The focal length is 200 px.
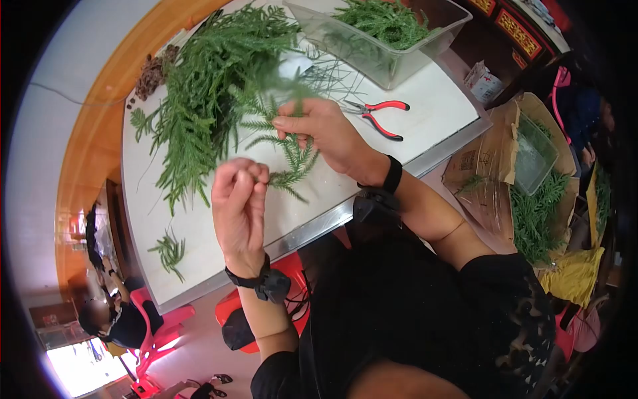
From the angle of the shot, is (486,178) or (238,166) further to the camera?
(486,178)

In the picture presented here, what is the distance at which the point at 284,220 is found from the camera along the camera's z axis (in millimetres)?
367

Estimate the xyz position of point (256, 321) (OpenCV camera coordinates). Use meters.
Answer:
(-0.103, 0.200, 0.296)

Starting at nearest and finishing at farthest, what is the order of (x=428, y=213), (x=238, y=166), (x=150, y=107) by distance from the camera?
1. (x=238, y=166)
2. (x=428, y=213)
3. (x=150, y=107)

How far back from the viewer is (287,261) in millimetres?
996

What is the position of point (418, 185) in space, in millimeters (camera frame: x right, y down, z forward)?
(139, -26, 254)

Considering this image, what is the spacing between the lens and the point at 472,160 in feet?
2.43

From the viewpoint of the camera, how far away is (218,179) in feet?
0.67

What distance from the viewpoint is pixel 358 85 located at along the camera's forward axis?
0.36 m

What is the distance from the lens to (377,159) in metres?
0.23

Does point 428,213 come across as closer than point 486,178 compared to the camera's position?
Yes

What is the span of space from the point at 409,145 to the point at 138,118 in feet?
3.09

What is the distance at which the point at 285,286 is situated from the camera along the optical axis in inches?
8.86

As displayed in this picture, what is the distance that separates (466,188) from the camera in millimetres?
782

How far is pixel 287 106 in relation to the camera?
226 millimetres

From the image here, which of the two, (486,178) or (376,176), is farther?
(486,178)

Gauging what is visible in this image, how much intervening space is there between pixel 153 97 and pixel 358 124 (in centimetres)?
81.5

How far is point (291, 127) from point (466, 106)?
0.38 metres

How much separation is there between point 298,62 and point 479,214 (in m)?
0.92

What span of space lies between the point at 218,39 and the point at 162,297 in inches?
26.64

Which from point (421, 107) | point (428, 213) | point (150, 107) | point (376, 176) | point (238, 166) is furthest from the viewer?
point (150, 107)

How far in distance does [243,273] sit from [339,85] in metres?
0.38

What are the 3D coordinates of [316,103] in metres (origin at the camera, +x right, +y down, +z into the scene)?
(0.000, -0.121, 0.223)
